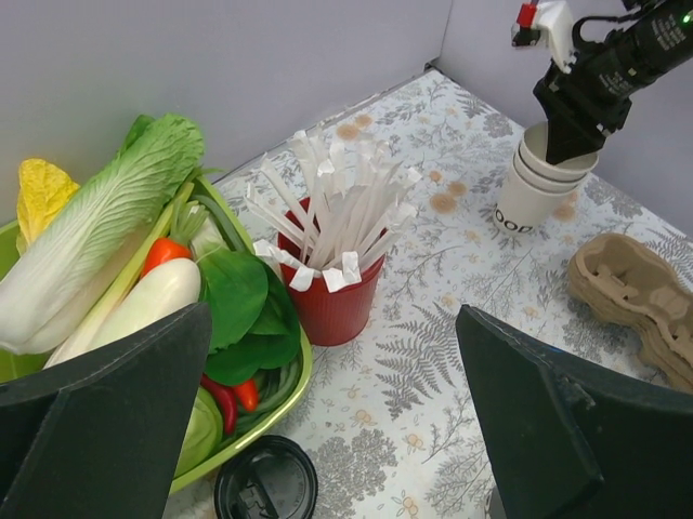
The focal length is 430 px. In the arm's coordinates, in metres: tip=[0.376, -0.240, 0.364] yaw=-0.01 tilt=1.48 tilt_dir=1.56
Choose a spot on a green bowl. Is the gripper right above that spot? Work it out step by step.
Green bowl: pixel (17, 364)
Spot straight below the gripper: (317, 472)
Gap right in the image ≈ -0.299 m
Gap up in the image ≈ 0.081 m
Image right, in the arm's axes = (cos(yaw), sin(yaw)) = (cos(-0.01), sin(-0.01)) = (1.000, -0.010)
Image up, in the arm's axes = (-sin(yaw), cos(yaw)) = (0.010, 1.000)
Move = gap right · image right + gap up · image up = -0.299 · (1.000, -0.010) + 0.081 · (0.010, 1.000) = (-0.298, 0.084) m
New position = tip + move = (0.376, -0.240) + (-0.298, 0.084) = (0.078, -0.156) m
Distance to move = √((-0.298)² + 0.084²) = 0.310 m
Lined up (within 0.02 m)? 0.310 ≥ 0.02, so no
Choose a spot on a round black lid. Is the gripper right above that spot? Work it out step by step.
Round black lid: pixel (267, 480)
Spot straight below the gripper: (317, 472)
Gap right in the image ≈ -0.047 m
Gap up in the image ≈ -0.012 m
Image right, in the arm's axes = (cos(yaw), sin(yaw)) = (cos(-0.01), sin(-0.01)) = (1.000, -0.010)
Image up, in the arm's axes = (-sin(yaw), cos(yaw)) = (0.010, 1.000)
Move = gap right · image right + gap up · image up = -0.047 · (1.000, -0.010) + (-0.012) · (0.010, 1.000) = (-0.047, -0.012) m
New position = tip + move = (0.376, -0.240) + (-0.047, -0.012) = (0.329, -0.252) m
Distance to move = √((-0.047)² + (-0.012)²) = 0.049 m
Lined up (within 0.02 m)? 0.049 ≥ 0.02, so no
